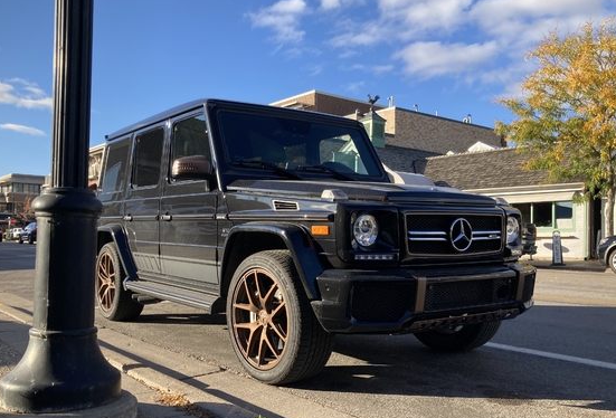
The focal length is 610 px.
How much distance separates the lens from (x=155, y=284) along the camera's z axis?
18.8 feet

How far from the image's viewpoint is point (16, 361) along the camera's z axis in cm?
440

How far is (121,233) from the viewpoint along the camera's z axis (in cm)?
648

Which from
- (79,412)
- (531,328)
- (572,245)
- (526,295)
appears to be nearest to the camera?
(79,412)

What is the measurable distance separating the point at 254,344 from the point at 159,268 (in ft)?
6.12

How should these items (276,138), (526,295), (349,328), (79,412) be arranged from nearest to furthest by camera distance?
1. (79,412)
2. (349,328)
3. (526,295)
4. (276,138)

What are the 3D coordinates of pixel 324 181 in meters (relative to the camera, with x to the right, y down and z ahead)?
(0.13, -0.22, 4.80)

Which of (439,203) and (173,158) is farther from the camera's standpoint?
(173,158)

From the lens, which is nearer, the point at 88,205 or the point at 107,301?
the point at 88,205

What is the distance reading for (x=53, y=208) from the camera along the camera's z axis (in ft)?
10.0

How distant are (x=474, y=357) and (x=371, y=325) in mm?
1949

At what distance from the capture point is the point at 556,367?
4.84 m

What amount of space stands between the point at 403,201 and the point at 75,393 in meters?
2.22

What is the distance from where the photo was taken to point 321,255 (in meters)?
3.83

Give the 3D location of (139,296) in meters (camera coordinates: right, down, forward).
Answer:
(-1.72, 0.89, 6.12)

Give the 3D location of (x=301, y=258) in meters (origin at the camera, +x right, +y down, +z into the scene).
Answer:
(-0.04, 0.31, 3.81)

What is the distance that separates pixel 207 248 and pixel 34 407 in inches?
85.9

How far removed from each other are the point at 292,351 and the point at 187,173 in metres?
1.65

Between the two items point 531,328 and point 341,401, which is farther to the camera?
point 531,328

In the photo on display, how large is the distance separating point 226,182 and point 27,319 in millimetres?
3025

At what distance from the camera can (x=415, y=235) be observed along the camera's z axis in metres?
3.91

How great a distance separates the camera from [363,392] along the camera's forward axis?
411 centimetres

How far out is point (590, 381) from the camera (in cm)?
443
